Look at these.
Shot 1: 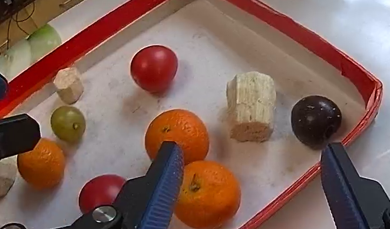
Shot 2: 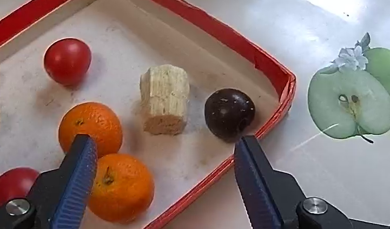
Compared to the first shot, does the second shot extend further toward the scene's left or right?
right
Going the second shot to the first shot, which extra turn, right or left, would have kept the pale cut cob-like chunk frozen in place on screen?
right
